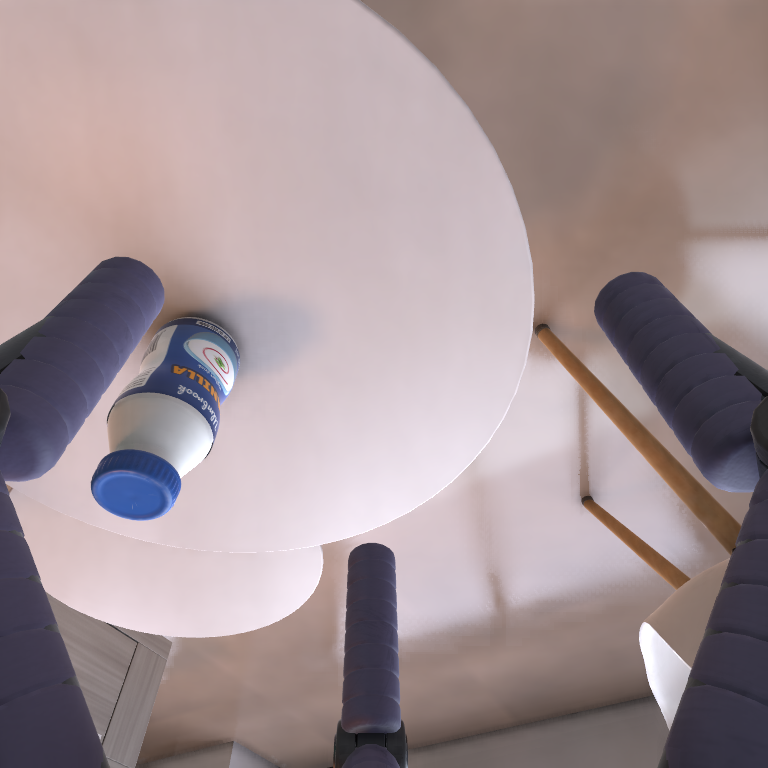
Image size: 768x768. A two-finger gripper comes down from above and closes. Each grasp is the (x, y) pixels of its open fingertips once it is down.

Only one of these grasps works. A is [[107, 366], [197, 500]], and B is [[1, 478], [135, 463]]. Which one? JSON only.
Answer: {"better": "A", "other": "finger_hits_object"}

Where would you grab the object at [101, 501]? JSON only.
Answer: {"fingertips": [[85, 409], [225, 461]]}

